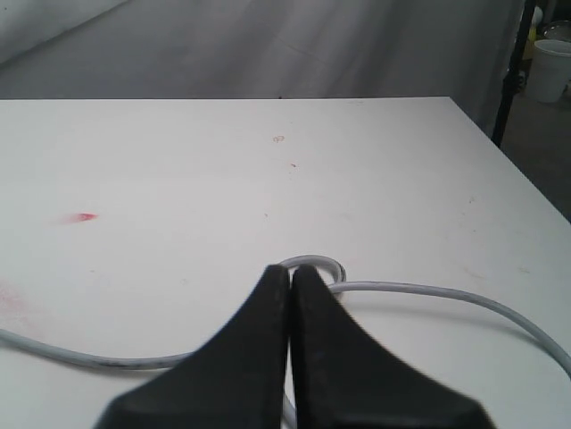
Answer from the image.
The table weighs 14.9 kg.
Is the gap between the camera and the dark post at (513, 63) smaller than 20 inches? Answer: nope
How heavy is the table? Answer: 14.9 kg
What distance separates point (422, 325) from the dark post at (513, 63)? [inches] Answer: From point (422, 325) to the dark post at (513, 63) it is 32 inches.
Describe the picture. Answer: A dark gripper is seen over a white tabletop with a looping grey cable on it, with a grey backdrop behind and a dark post at the upper right.
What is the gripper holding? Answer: Nothing that can be seen
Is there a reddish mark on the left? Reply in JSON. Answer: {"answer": "yes"}
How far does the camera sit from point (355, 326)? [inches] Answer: Measured from the camera, point (355, 326) is 3 inches away.
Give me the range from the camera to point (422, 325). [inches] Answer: Point (422, 325) sits 13 inches from the camera.
